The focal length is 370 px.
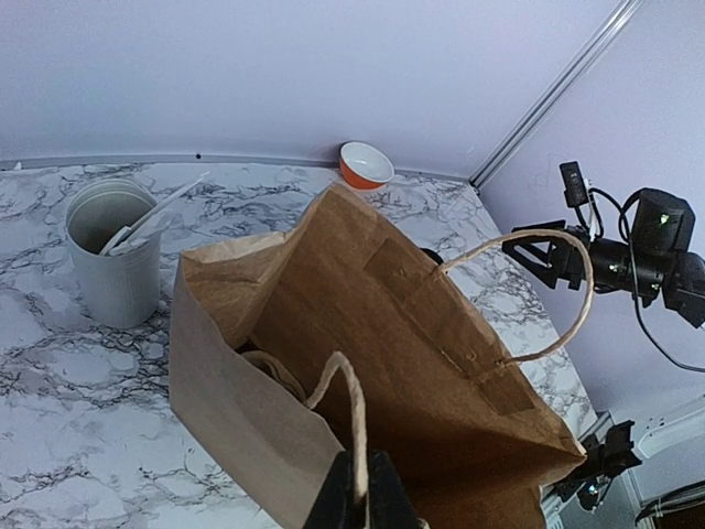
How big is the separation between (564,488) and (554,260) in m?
0.479

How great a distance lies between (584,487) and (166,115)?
1040 mm

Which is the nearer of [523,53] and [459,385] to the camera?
[459,385]

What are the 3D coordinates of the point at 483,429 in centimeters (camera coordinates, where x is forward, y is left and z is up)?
(23.7, -8.7, -11.1)

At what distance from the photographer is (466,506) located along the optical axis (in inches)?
8.91

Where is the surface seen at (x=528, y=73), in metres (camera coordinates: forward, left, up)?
(0.726, -0.395, 0.463)

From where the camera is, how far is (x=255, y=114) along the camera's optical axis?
1.987 ft

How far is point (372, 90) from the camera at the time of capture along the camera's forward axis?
25.78 inches

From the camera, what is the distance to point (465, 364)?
0.760 feet

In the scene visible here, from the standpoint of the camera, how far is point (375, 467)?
81 mm

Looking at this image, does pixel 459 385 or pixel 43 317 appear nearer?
pixel 459 385

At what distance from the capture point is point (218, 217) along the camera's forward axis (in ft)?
1.833

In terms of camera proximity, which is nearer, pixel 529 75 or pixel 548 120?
pixel 529 75

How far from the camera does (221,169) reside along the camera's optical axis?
618mm

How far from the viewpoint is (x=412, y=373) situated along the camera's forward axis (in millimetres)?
254

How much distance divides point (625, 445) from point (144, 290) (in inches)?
30.42

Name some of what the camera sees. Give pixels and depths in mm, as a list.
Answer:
- brown bag [413, 331]: 246 mm
- utensil canister [110, 260]: 293 mm
